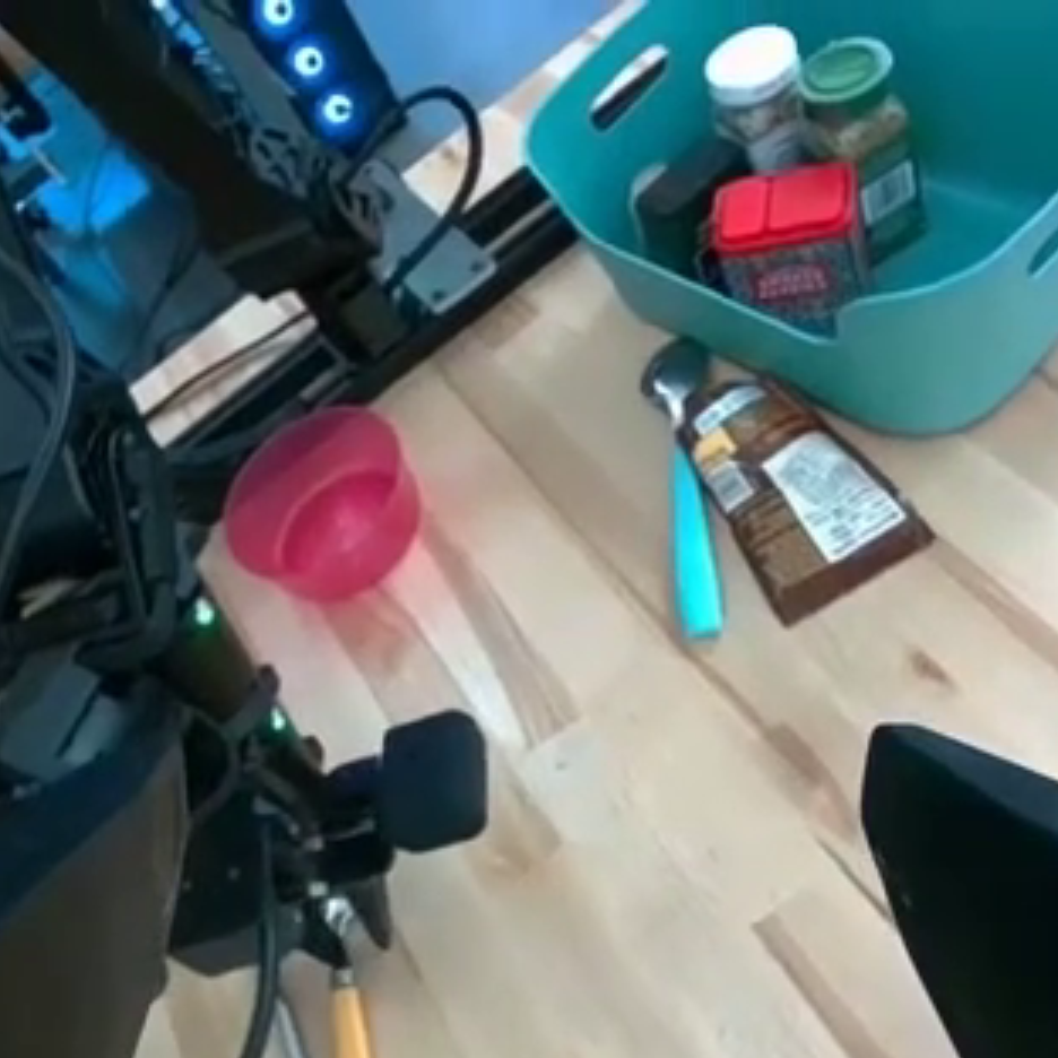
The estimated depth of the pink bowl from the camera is 67.6 cm.
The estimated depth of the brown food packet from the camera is 52.2 cm.
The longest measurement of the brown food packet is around 11.7 cm.
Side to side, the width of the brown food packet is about 6.7 cm.
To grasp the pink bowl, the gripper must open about 11.2 cm.
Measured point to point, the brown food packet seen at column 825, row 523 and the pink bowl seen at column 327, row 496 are 29.6 cm apart.
